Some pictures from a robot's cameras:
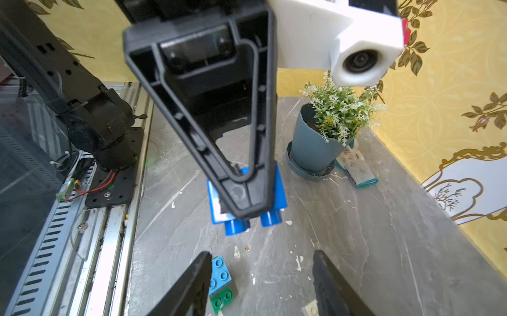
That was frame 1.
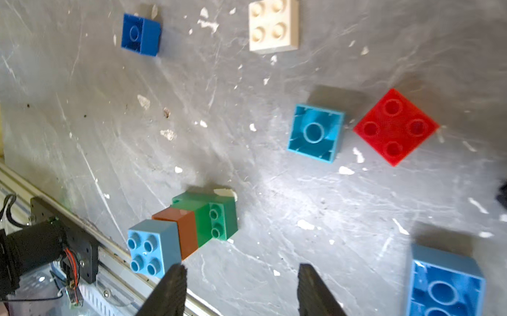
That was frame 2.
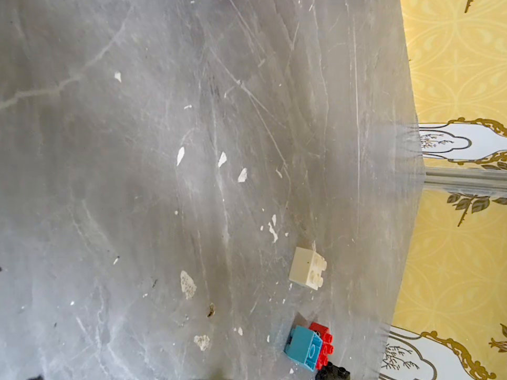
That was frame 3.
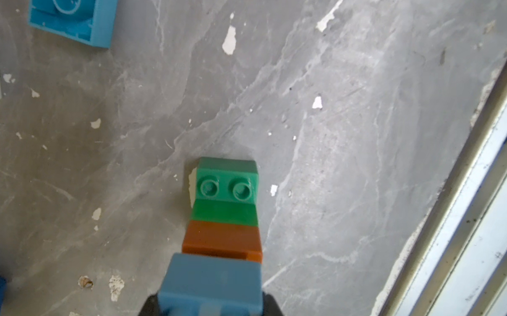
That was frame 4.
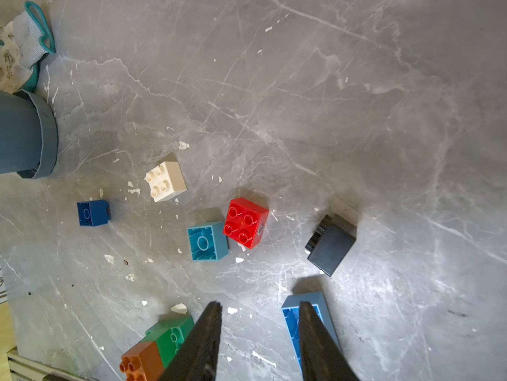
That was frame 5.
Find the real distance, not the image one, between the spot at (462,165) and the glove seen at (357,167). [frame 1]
24.2cm

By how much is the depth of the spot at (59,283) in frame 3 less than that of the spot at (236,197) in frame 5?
6.5cm

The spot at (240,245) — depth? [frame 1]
32.9cm

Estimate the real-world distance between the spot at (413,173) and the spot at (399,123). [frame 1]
15.2cm

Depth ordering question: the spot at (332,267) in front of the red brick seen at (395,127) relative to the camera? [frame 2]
No

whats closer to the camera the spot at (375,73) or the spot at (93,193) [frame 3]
The spot at (93,193)

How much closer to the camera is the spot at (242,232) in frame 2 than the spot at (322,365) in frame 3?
17.3cm

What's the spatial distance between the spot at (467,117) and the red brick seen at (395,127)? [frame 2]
4.2cm

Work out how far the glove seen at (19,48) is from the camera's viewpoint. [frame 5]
33.5cm

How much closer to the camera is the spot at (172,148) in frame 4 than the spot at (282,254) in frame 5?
4.4cm

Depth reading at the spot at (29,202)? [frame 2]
44.4cm

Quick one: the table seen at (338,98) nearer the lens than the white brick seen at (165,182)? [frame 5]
Yes

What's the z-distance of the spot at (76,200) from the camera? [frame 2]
37.1cm

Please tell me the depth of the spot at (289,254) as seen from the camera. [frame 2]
22.0cm

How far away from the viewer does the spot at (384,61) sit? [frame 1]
9.2cm

